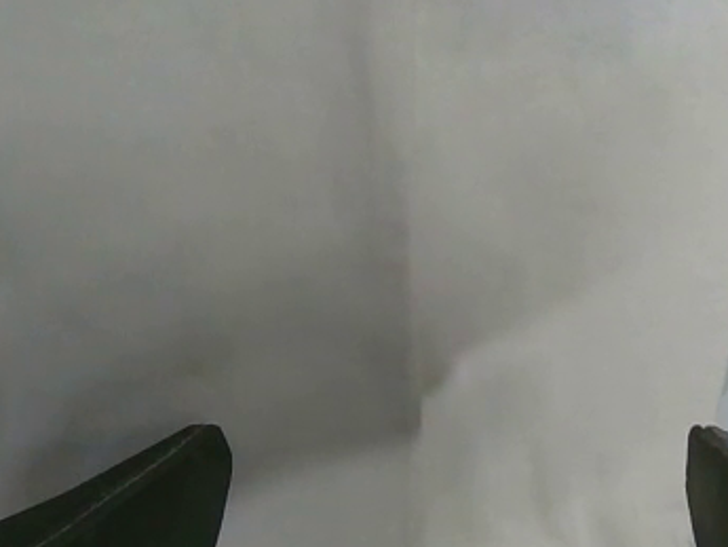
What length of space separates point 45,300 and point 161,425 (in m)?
0.032

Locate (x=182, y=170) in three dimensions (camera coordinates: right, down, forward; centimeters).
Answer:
(-3.0, -1.7, 14.6)

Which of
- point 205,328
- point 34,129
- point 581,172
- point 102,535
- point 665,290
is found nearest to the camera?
point 102,535

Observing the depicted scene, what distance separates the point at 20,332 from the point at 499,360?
9.9cm

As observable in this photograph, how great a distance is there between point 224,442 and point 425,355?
0.160 feet

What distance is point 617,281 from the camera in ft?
0.644

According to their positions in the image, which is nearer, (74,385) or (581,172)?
(74,385)

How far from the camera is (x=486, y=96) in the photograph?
0.541ft

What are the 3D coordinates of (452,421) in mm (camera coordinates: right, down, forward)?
(21, 34, 189)

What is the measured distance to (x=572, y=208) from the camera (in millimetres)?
183

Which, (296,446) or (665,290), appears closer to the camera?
(296,446)

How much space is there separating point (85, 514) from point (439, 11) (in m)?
0.104

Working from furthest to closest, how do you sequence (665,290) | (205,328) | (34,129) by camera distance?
(665,290) > (205,328) > (34,129)

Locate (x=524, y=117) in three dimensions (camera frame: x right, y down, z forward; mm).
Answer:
(34, -33, 170)

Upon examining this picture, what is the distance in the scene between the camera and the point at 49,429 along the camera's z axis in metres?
0.151

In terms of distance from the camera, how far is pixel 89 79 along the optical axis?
0.444ft

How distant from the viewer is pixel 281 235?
0.514ft

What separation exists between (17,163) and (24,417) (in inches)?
1.70

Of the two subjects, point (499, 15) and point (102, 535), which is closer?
point (102, 535)

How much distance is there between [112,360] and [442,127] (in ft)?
0.243

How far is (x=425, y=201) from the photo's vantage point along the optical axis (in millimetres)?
167

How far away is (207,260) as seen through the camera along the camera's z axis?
0.500 ft

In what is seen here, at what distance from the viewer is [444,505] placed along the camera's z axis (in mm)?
196
